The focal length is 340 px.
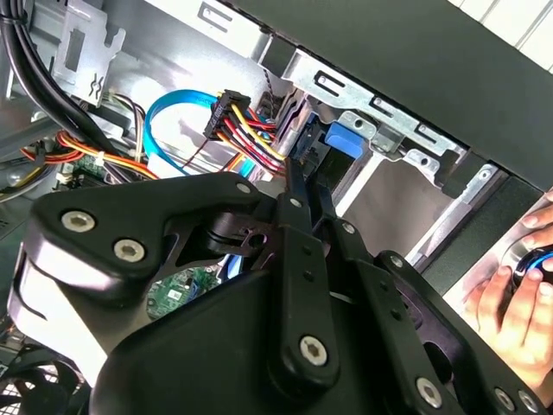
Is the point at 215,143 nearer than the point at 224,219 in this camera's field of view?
No

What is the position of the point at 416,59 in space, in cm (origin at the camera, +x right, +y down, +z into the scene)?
(5.0, -5.2, 12.1)

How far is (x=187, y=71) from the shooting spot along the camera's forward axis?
0.939 feet

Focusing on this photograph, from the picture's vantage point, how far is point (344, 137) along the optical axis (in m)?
0.147

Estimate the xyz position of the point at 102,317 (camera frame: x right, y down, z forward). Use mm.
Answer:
(-34, 22, 66)

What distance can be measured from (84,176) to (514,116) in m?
0.320

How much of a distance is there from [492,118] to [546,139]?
0.025 metres

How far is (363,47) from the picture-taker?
0.120 metres

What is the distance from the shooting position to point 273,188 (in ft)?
0.447

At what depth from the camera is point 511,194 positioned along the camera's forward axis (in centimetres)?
14.5

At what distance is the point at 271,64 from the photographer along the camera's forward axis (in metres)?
0.127

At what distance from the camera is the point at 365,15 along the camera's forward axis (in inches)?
4.53

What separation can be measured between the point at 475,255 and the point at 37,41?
33.7cm

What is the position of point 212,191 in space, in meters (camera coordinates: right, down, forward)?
(-0.019, -0.004, 0.103)

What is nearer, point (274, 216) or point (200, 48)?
point (274, 216)

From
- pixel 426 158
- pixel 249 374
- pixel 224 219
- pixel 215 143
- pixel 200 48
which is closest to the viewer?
pixel 249 374

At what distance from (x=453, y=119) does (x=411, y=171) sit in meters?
0.107

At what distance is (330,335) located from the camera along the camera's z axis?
0.069 metres

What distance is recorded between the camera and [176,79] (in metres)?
0.289

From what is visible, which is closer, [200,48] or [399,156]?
[399,156]

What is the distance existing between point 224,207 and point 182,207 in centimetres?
1.7

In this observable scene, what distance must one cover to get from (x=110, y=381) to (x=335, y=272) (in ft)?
0.239

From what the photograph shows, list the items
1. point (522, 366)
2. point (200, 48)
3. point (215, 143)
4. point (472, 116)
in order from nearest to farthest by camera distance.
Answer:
point (472, 116), point (200, 48), point (215, 143), point (522, 366)
